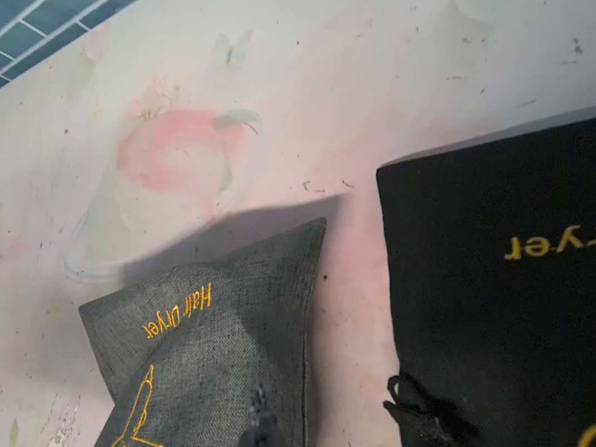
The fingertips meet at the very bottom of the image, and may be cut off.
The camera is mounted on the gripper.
The approach-axis offset between the TCP and the black bag at pixel (584,246) is 7.0 centimeters.
Projected onto the approach axis, the distance from the fingertips to the grey pouch comes to 10.0 centimeters.
The sideways and vertical offset from the gripper's axis to the black bag at pixel (584,246) is 13.0 centimeters to the right and 1.7 centimeters up.
The left/right displacement of the grey pouch relative to the tool tip is 3.2 centimeters to the left.
